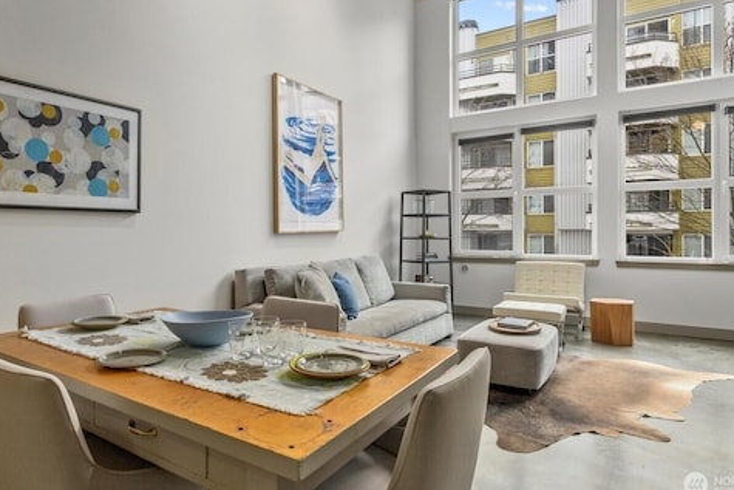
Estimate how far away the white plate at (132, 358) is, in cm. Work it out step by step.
Endpoints: (99, 358), (165, 358)
Real size ≈ 19.9 cm
Size in pixels = 165 - 99 = 66 px
Focal length ≈ 480 px
Distance = focal length × real size / size in pixels = 480 × 19.9 / 66 = 144.7 cm
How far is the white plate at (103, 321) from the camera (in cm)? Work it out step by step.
Endpoints: (71, 324), (128, 320)
Real size ≈ 22.9 cm
Size in pixels = √((128 - 71)² + (324 - 320)²) = 57 px
Distance = focal length × real size / size in pixels = 480 × 22.9 / 57 = 192.8 cm
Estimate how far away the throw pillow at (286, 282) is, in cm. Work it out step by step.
Endpoints: (265, 269), (304, 269)
Real size ≈ 29.5 cm
Size in pixels = 304 - 265 = 39 px
Distance = focal length × real size / size in pixels = 480 × 29.5 / 39 = 363.1 cm
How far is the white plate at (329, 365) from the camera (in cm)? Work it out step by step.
Endpoints: (289, 363), (369, 367)
Real size ≈ 22.3 cm
Size in pixels = √((369 - 289)² + (367 - 363)²) = 80 px
Distance = focal length × real size / size in pixels = 480 × 22.3 / 80 = 133.8 cm
